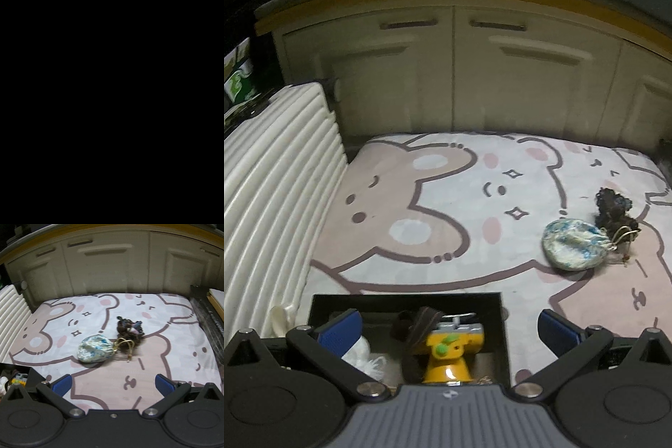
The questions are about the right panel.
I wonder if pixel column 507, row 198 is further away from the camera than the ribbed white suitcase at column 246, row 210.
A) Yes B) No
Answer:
A
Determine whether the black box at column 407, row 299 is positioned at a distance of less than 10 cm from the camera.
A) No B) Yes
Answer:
A
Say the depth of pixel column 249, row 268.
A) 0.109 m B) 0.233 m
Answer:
B
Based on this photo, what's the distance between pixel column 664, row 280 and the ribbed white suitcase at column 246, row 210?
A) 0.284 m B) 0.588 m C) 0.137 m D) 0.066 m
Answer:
B
